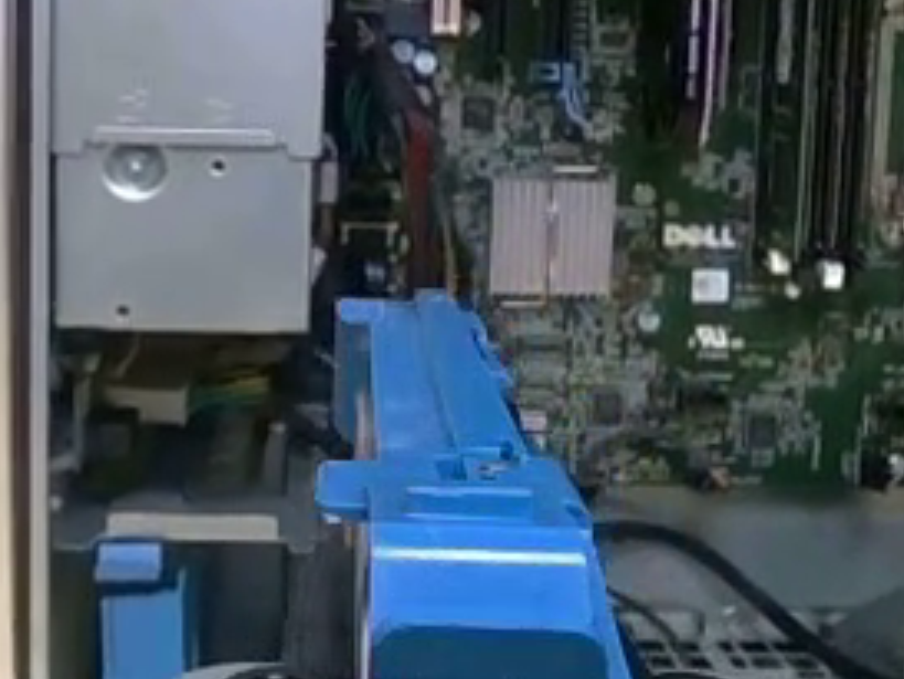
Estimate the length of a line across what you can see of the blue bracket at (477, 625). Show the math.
Physical span ≈ 2.1 cm
Endpoints: (368, 643), (610, 605)
Span in pixels = √((610 − 368)² + (643 − 605)²) = 245 px
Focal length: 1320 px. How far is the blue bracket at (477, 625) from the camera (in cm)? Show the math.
Depth = focal length × physical span / span in pixels = 1320 × 2.1 / 245 = 11.3 cm
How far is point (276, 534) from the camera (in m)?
0.348
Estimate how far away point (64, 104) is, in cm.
32.3
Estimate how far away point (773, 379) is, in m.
0.488
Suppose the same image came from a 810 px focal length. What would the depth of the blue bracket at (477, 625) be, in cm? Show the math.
Depth = focal length × physical span / span in pixels = 810 × 2.1 / 245 = 6.9 cm
